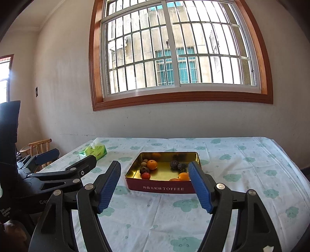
Question: Distance of the small red fruit at column 145, row 175 relative to the spot at column 176, row 167?
Options: 7.6 centimeters | 12.5 centimeters | 20.4 centimeters
Answer: 12.5 centimeters

Question: what depth is the green tissue pack at column 96, row 150 at
Options: 96.3 centimeters | 55.8 centimeters
Answer: 55.8 centimeters

Question: The spot at column 176, row 167 vs the red toffee tin at column 164, row 188, which is nearer the lens?
Options: the red toffee tin at column 164, row 188 | the spot at column 176, row 167
Answer: the red toffee tin at column 164, row 188

